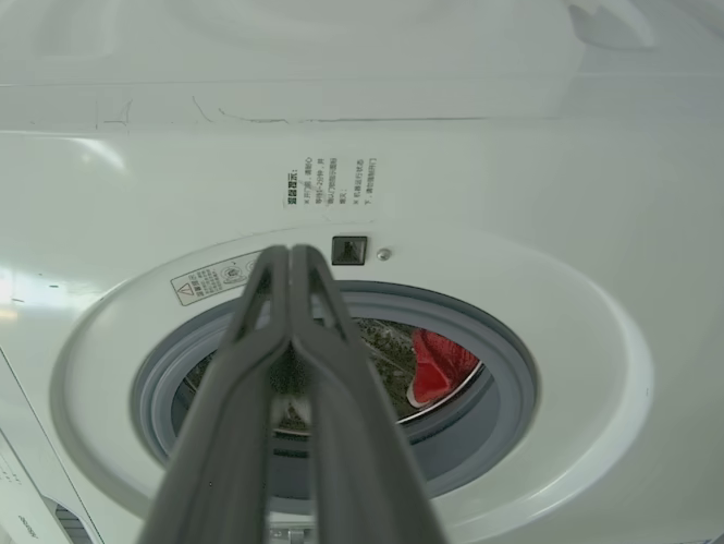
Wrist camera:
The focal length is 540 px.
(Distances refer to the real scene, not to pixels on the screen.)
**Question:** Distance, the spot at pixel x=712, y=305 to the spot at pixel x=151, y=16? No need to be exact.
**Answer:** 45cm.

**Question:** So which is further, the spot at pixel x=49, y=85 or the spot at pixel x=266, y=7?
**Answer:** The spot at pixel x=266, y=7.

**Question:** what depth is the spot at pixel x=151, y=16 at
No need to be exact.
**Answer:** 38cm.

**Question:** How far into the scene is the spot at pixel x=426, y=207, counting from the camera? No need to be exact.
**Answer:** 31cm.

